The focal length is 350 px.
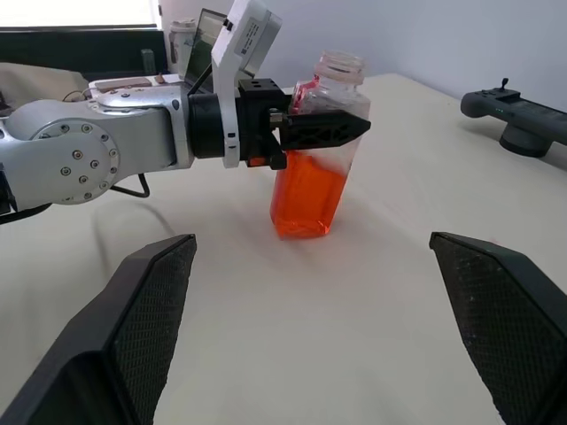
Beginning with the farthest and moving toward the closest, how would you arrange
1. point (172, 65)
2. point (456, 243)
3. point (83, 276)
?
point (172, 65)
point (83, 276)
point (456, 243)

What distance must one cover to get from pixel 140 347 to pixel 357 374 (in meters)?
0.19

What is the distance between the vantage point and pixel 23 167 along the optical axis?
0.680ft

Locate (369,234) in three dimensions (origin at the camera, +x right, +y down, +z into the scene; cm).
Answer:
(8.8, 2.2, 34.0)

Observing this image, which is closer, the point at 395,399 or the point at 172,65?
the point at 395,399

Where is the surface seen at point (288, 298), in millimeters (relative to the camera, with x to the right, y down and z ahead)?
(7, 68, 272)

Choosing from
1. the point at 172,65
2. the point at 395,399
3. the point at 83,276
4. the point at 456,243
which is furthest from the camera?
the point at 172,65

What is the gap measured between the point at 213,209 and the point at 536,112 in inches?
18.70

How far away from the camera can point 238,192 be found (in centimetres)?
38.6

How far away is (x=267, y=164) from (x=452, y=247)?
205mm

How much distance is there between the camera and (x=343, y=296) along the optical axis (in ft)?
0.91

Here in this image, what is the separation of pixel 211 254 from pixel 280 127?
0.409ft

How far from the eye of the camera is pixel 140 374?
0.07 m

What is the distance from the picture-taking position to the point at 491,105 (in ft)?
1.70

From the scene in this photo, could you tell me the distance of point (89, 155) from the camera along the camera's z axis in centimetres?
22.5

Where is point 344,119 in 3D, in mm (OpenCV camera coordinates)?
(50, -71, 267)

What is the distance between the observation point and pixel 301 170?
0.29m

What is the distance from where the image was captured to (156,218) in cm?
34.1

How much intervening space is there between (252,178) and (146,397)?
353 mm

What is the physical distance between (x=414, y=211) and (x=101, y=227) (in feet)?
1.04

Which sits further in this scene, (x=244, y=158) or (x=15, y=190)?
(x=244, y=158)

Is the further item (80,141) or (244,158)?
(244,158)

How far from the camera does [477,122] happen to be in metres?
0.60
